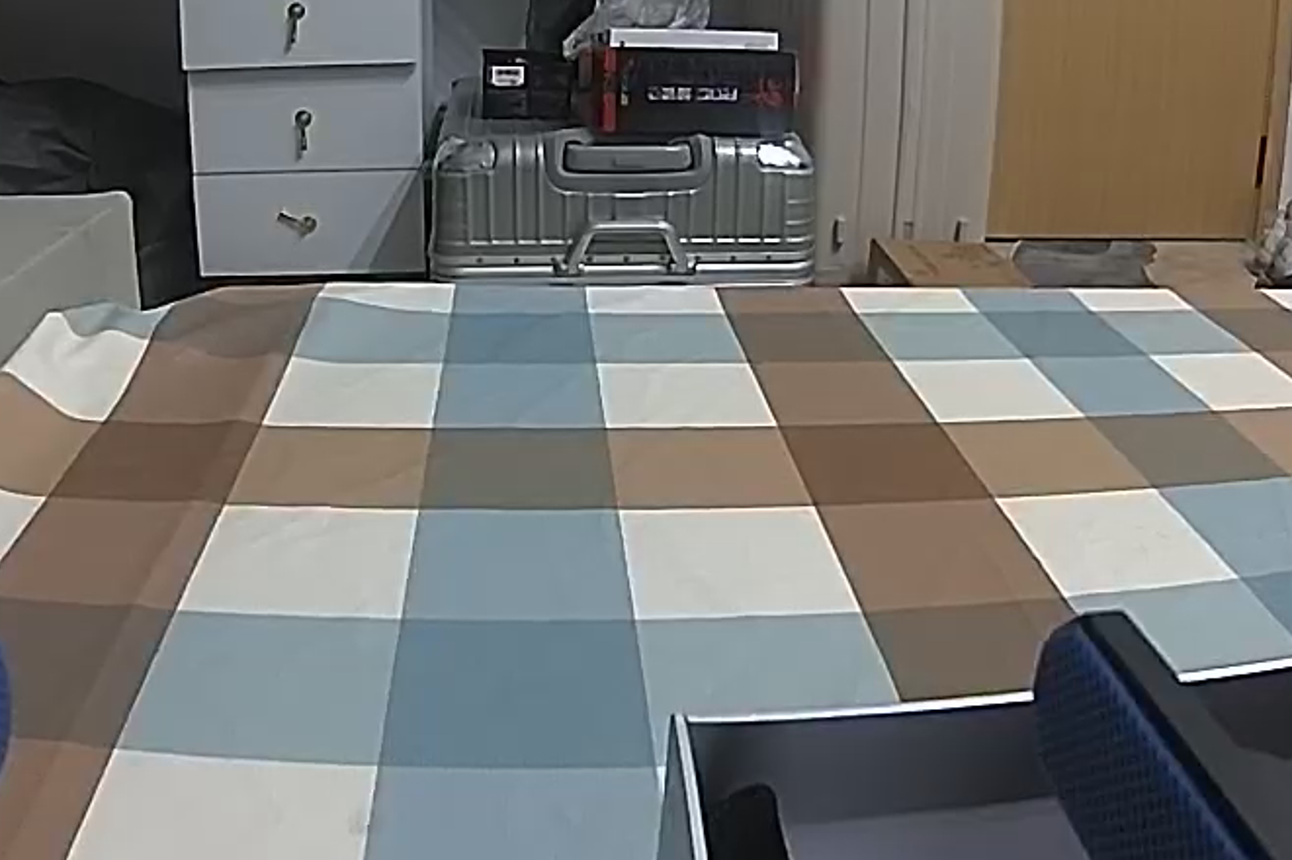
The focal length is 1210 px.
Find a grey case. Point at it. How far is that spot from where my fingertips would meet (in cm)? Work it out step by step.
Where the fingertips would meet: pixel (518, 602), depth ≈ 13.1 cm
Grey case: pixel (522, 200), depth ≈ 143.5 cm
Forward = object depth - fingertip depth = 143.5 - 13.1 = 130.4 cm
Right of the fingertips ≈ 0.3 cm
Down from the fingertips ≈ -13.9 cm
Total distance = √(forward² + right² + down²) = √(130.4² + 0.3² + (-13.9)²) = 131.1 cm
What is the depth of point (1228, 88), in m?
2.130
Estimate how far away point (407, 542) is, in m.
0.356
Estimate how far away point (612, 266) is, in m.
1.455
